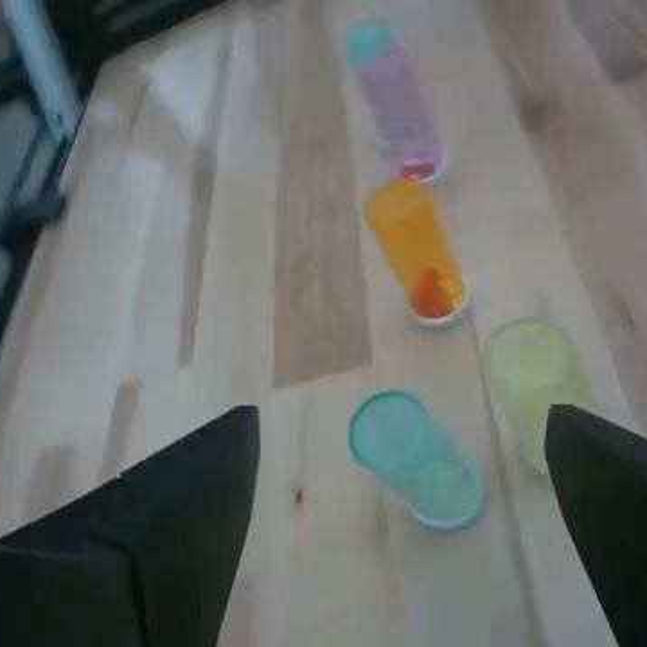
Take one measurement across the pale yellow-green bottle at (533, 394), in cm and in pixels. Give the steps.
True size ≈ 2.2 cm
Opposite edges: (502, 409), (581, 373)
Apparent size = √((581 - 502)² + (409 - 373)²) = 87 px
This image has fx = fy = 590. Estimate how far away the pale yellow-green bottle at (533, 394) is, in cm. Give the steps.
Distance = focal length · true size / apparent size = 590 · 2.2 / 87 = 14.9 cm
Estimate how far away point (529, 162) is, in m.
0.269
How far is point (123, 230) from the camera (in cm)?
36.8
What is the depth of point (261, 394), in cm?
25.3
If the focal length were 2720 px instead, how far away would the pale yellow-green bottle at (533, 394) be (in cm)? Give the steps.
Distance = focal length · true size / apparent size = 2720 · 2.2 / 87 = 68.8 cm
